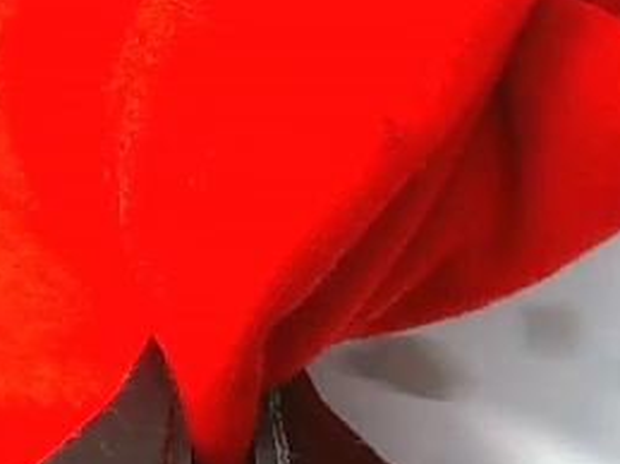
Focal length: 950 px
d_depth(the point at x=1, y=462, the point at x=482, y=379) (m): 0.027
the point at x=27, y=429 camera range (m): 0.186
range the point at x=350, y=304 to the point at x=527, y=56 (m): 0.035
straight-line distance the point at x=482, y=379 to the point at x=1, y=462 (m): 0.100
camera-to-point at x=470, y=96 distance (m): 0.111
